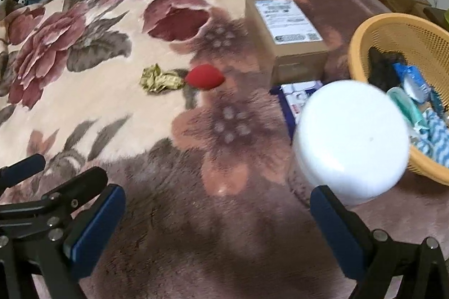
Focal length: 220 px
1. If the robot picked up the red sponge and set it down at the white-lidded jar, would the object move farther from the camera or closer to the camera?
closer
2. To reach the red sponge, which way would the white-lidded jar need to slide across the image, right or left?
left
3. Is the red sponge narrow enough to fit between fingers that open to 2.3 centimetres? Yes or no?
no
